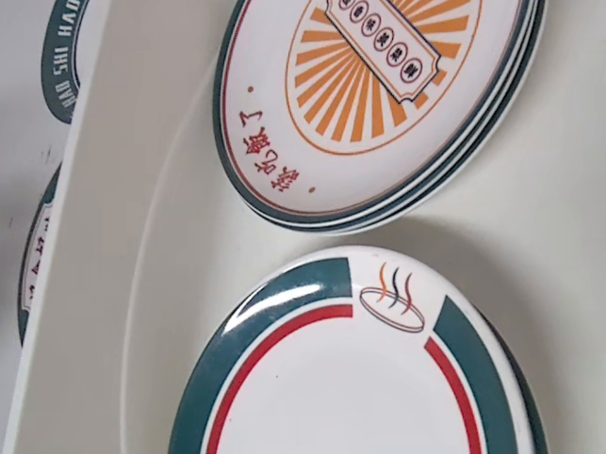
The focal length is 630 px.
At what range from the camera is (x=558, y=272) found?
0.236 meters

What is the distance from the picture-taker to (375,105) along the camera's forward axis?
30.3 cm

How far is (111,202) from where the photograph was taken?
325mm

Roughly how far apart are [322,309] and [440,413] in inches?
2.84

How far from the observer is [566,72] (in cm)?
26.0

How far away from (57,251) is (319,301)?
4.81 inches

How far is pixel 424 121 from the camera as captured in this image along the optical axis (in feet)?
0.916

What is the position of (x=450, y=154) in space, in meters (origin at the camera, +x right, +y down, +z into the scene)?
(0.060, -0.026, 0.253)

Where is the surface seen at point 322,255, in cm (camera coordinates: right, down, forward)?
(1.0, 1.3, 28.4)

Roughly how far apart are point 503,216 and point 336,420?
0.108 meters

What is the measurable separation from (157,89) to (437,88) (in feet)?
0.494

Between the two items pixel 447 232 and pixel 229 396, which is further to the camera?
pixel 229 396

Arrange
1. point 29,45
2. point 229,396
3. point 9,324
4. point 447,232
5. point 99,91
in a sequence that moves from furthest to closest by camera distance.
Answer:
1. point 29,45
2. point 9,324
3. point 99,91
4. point 229,396
5. point 447,232

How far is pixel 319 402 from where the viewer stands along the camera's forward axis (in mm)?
276

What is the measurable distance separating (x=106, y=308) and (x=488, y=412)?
18.9cm

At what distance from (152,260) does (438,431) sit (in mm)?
172

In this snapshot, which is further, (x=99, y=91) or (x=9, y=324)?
(x=9, y=324)

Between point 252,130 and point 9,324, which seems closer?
point 252,130

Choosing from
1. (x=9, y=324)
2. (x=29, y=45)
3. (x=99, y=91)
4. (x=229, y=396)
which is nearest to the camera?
(x=229, y=396)

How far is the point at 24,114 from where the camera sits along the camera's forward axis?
586 mm

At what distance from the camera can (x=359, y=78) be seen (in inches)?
12.40

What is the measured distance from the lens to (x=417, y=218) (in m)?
0.284

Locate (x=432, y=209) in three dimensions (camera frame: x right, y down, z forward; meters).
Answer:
(0.058, -0.006, 0.281)
